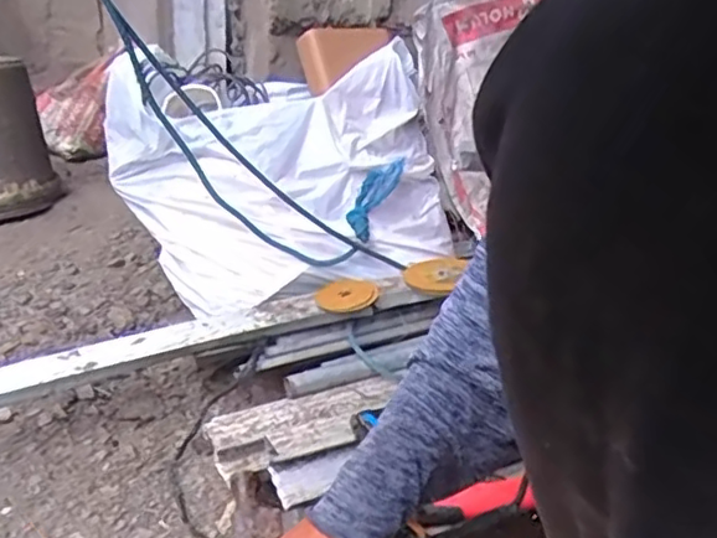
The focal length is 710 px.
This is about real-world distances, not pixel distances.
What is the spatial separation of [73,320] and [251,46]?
0.50 meters

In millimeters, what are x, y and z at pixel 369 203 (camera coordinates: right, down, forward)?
(14, -86, 928)

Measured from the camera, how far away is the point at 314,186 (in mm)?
926

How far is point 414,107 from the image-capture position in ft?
3.23

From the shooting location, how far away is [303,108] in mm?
933

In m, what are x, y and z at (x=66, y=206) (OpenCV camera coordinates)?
(-0.625, -0.134, 1.510)

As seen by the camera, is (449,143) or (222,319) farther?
(449,143)

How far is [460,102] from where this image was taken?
1121 mm

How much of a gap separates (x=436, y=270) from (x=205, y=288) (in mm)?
301

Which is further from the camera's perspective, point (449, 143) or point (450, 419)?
point (449, 143)

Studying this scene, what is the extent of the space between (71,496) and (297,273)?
1.191 feet

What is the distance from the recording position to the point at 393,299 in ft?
2.94

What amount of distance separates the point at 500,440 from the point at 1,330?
845 mm

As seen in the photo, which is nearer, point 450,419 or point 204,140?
point 450,419

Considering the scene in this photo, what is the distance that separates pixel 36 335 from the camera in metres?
1.04

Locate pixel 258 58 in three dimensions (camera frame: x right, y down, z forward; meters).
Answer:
(-0.144, -0.303, 1.017)

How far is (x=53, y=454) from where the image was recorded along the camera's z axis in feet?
2.71

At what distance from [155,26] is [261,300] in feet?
3.63

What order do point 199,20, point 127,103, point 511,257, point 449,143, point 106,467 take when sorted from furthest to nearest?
point 199,20 > point 449,143 > point 127,103 > point 106,467 > point 511,257

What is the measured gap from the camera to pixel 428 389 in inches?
17.97

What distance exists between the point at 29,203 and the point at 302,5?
2.651ft

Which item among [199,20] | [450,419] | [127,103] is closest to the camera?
[450,419]

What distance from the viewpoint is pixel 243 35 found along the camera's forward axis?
1.06m
